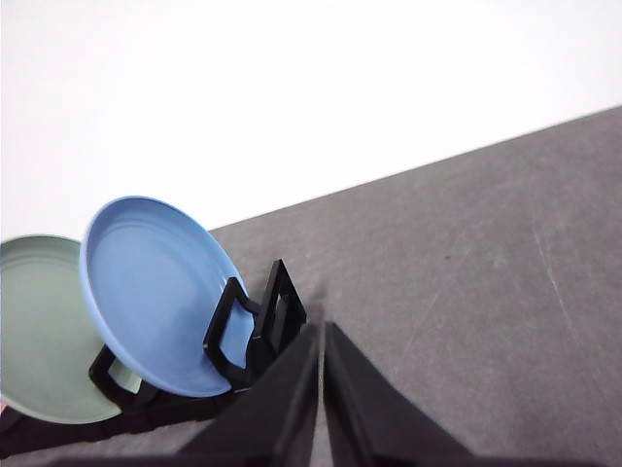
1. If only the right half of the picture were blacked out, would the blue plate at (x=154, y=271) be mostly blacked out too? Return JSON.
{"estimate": "no"}
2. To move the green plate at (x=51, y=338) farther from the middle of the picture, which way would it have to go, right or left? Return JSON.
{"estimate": "left"}
